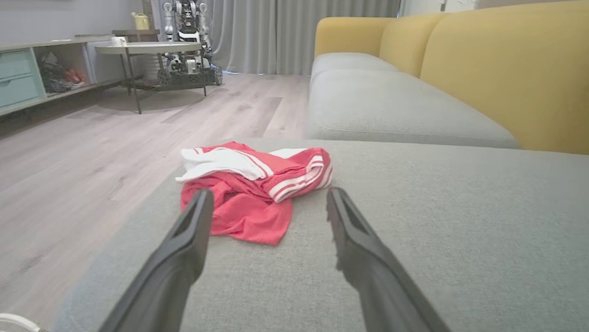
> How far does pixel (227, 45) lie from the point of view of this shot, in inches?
~147.6 in
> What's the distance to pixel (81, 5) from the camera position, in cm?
~224.3 cm
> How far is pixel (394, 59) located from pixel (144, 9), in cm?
~272.0 cm
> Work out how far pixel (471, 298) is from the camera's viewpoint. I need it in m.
~0.278 m
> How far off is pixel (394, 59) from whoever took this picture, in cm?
~218.0 cm
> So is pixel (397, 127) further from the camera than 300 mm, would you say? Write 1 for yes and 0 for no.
1
